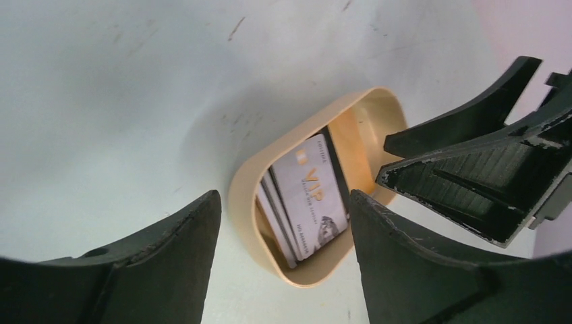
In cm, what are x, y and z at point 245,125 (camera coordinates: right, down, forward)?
(-3.3, -2.9, 22.3)

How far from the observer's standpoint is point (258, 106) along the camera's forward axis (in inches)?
9.09

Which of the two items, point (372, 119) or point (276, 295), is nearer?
point (276, 295)

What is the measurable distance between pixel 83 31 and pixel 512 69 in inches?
11.38

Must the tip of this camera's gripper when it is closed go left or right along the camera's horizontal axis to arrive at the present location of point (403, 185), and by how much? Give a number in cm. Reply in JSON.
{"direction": "right", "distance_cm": 7.7}

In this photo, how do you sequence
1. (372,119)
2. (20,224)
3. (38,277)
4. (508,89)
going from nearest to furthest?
(38,277) → (20,224) → (508,89) → (372,119)

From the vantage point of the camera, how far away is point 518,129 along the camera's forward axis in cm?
15.3

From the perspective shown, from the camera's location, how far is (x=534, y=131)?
0.145 meters

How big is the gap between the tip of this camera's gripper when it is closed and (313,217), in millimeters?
88

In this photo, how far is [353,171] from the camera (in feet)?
0.862

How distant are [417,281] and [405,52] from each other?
1.162ft

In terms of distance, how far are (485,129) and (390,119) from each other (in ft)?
0.279

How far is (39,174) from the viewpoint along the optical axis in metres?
0.149

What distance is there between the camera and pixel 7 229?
14.2 centimetres

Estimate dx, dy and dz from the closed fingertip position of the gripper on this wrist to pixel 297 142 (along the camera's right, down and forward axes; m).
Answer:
(0.008, -0.032, 0.052)

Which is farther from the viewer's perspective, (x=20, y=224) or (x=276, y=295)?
(x=276, y=295)

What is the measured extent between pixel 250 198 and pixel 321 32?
0.181m

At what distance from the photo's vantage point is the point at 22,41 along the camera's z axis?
5.74 inches

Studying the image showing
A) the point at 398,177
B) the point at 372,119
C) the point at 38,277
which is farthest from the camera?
the point at 372,119

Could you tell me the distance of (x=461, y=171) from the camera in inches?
6.77

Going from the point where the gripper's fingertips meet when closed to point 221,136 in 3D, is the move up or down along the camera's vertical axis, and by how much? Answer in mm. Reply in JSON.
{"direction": "up", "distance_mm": 37}

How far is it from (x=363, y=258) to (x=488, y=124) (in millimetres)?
176

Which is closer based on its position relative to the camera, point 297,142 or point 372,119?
point 297,142

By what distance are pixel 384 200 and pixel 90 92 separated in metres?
0.245

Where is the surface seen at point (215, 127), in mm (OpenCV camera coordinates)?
(-52, -26, 209)

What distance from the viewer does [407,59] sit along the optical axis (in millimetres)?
366

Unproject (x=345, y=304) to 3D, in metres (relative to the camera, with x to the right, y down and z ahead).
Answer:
(0.058, 0.141, 0.290)
